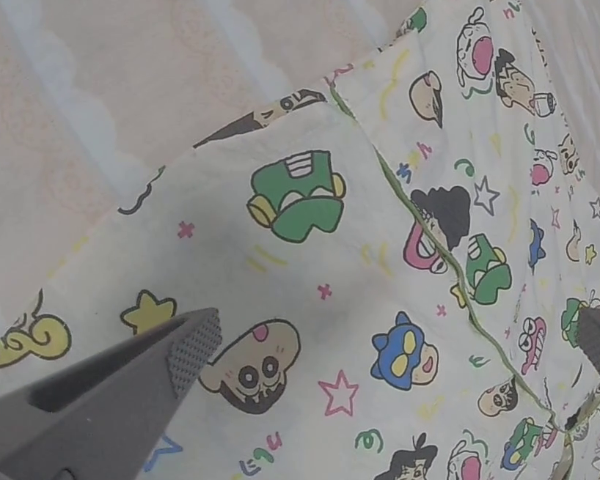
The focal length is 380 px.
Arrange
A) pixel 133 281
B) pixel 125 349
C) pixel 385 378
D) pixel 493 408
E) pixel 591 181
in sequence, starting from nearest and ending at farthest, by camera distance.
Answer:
pixel 125 349
pixel 133 281
pixel 385 378
pixel 493 408
pixel 591 181

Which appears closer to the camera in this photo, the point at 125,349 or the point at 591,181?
the point at 125,349

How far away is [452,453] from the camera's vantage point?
0.24 m

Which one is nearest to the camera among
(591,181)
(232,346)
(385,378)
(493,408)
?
(232,346)

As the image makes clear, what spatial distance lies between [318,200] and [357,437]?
0.13 metres

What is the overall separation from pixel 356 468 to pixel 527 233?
213mm

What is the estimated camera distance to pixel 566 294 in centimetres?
31.9

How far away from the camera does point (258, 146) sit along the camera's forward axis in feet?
0.54

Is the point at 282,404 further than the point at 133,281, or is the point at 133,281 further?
the point at 282,404

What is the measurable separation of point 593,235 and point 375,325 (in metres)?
0.31

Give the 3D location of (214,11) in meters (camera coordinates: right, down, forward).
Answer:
(-0.044, -0.100, 0.156)

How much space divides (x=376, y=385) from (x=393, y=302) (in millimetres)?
48

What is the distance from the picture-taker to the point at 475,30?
23.1cm

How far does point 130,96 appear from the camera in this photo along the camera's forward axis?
0.14 metres

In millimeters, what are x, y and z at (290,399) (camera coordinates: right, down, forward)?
(-7, 77, 188)

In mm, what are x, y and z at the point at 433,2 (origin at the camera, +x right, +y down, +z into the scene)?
(85, -157, 209)

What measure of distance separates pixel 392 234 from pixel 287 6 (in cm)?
13.1

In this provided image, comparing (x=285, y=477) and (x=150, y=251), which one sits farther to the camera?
(x=285, y=477)

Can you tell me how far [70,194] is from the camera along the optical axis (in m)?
0.14

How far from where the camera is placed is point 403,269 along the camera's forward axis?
0.21 metres

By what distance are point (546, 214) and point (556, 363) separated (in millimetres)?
147

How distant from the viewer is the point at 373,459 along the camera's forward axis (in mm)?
212

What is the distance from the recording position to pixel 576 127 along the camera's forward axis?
33.2cm
